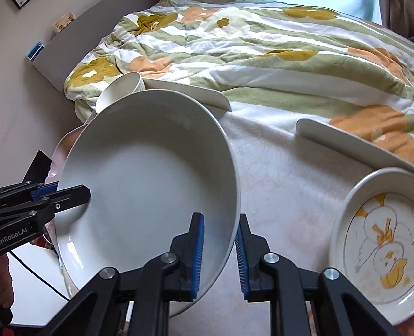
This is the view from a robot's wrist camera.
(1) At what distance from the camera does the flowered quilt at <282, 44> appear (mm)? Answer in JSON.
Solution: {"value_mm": 589}
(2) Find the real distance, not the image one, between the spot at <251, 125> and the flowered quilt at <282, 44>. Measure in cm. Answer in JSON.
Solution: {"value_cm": 55.0}
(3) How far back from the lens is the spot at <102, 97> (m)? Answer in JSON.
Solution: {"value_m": 0.362}
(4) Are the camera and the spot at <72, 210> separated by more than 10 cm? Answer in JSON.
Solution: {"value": true}
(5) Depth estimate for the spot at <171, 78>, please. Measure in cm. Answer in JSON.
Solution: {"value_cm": 66.2}
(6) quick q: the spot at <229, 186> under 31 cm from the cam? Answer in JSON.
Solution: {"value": true}
